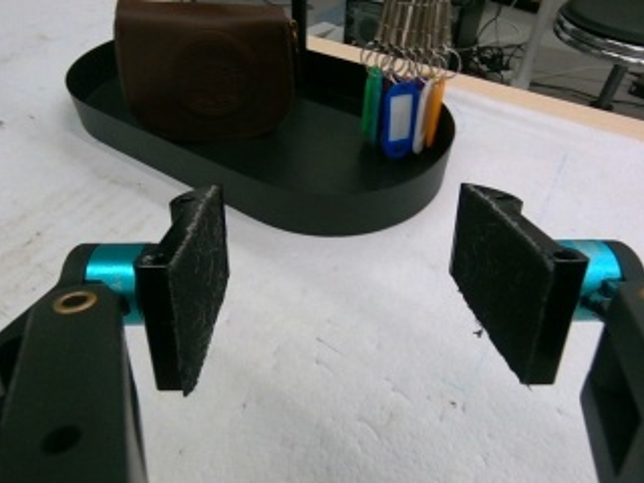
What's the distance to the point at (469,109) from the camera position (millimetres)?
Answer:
Maybe 345 mm.
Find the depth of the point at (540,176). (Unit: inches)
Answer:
11.3 in or so.
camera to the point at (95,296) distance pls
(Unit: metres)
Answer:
Estimated at 0.071 m.
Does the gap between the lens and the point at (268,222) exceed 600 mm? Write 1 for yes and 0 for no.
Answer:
0
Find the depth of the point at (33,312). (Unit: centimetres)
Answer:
Somewhere near 6.6 cm.
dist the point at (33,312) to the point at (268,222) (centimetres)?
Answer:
Somewhere around 18.2 cm.
